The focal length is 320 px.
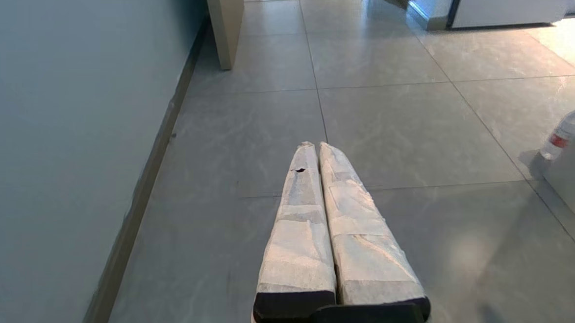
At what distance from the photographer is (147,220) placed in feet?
3.088

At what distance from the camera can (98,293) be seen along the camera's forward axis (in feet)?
2.379

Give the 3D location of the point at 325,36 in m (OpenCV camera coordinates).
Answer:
(0.218, -0.717, 1.849)

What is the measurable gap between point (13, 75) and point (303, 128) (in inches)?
34.33

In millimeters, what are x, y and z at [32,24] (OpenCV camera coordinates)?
(-465, -250, 583)

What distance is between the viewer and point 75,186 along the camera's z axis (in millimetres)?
678

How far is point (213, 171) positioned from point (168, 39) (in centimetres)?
61.2

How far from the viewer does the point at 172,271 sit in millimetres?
821

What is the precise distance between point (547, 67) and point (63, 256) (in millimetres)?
2016

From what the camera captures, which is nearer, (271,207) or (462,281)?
(462,281)

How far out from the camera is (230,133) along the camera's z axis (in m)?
1.231

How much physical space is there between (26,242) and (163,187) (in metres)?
0.500

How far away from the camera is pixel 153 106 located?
1.112m

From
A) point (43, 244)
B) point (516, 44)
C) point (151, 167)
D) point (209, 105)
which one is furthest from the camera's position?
point (516, 44)

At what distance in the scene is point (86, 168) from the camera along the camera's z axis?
0.716 meters

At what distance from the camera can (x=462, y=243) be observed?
0.852 meters

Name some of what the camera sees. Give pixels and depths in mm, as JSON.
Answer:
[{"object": "hallway floor", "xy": [391, 130], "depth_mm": 1214}, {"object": "red-capped bottle", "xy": [563, 130], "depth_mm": 979}]

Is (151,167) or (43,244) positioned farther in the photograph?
(151,167)
